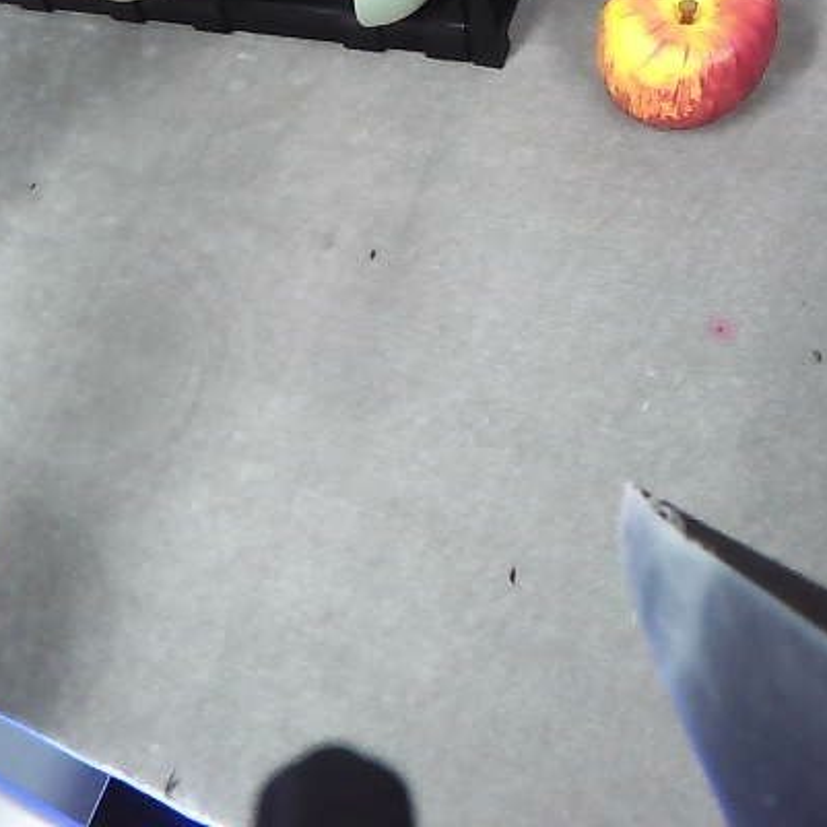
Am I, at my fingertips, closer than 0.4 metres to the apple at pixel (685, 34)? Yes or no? yes
